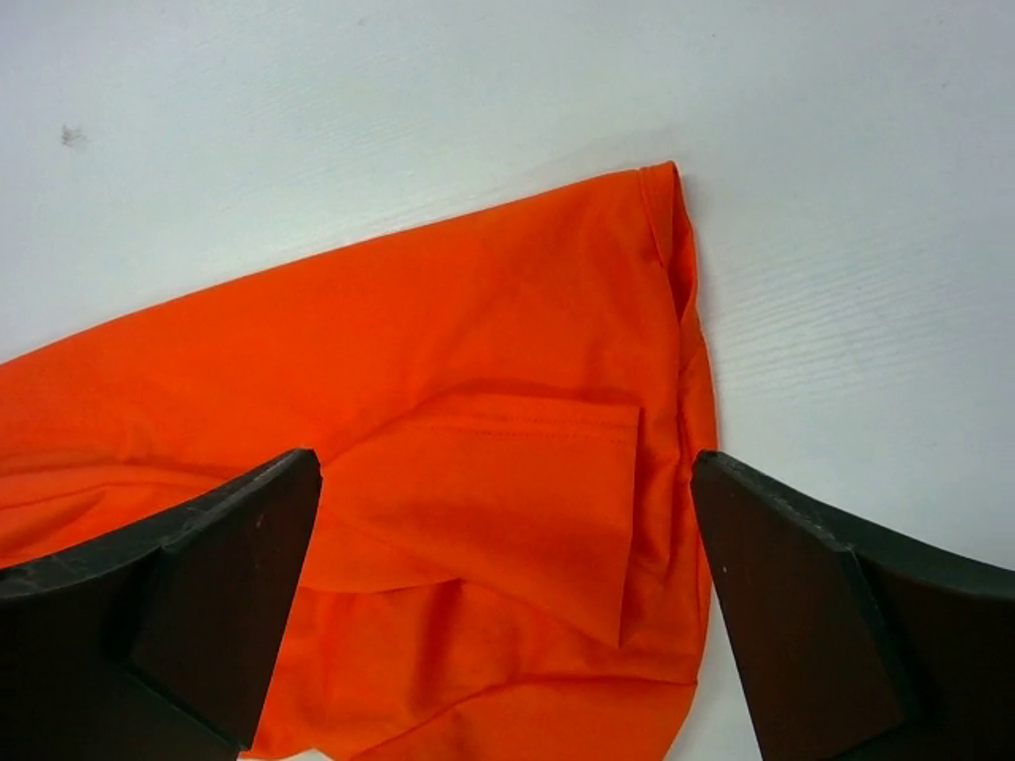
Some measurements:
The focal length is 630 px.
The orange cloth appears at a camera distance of 11.3 inches.
